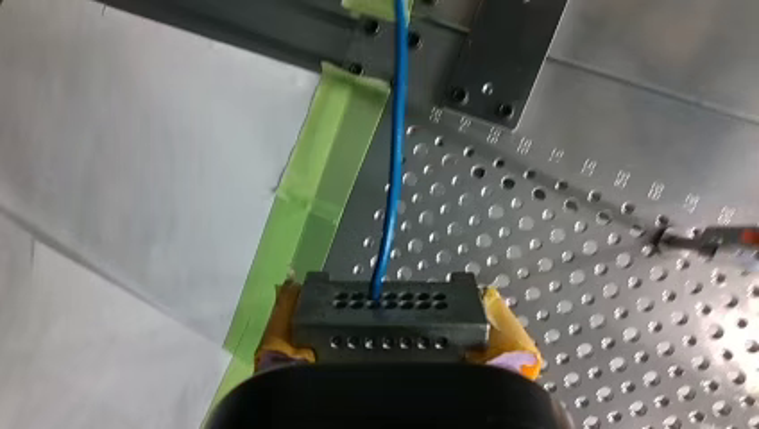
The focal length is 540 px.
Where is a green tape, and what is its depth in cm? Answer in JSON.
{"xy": [349, 100], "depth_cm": 36.4}
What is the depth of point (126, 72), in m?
0.41
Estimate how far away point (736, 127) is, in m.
0.31
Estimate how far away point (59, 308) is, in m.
0.43
